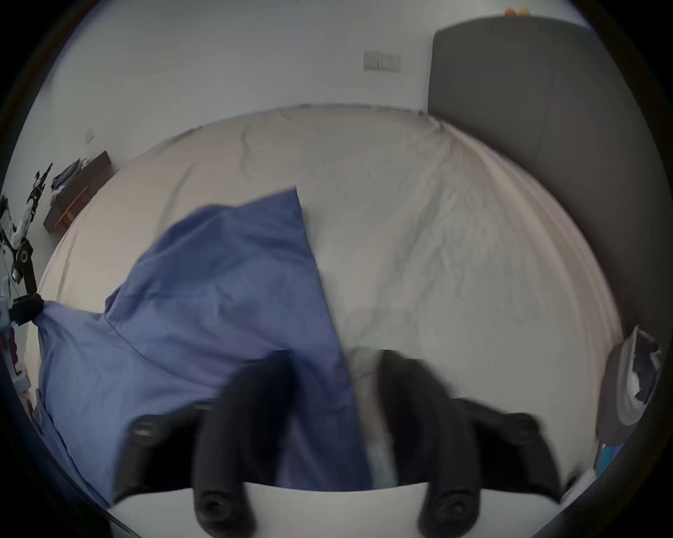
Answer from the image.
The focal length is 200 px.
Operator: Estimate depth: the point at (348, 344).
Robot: Depth: 113 mm.
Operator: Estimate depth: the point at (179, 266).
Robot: Depth: 199 mm.
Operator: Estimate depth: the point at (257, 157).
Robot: Depth: 304 mm.
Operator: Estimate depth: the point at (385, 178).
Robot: Depth: 236 mm.
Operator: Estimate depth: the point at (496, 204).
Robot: Depth: 209 mm.
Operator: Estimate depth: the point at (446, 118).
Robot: Depth: 576 mm.
